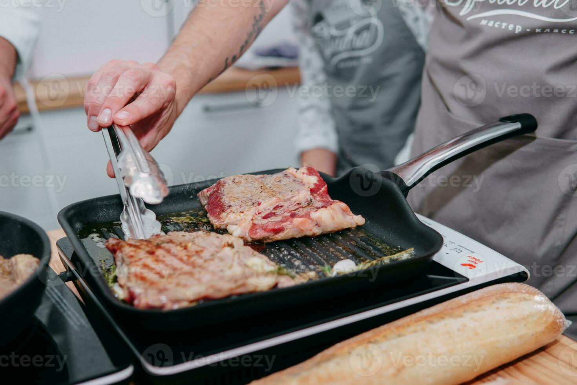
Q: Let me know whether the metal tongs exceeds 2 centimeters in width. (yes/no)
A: Yes.
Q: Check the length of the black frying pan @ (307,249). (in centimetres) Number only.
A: 45.0
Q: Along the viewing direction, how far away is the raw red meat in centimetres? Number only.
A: 68.0
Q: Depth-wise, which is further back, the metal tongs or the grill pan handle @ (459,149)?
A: grill pan handle
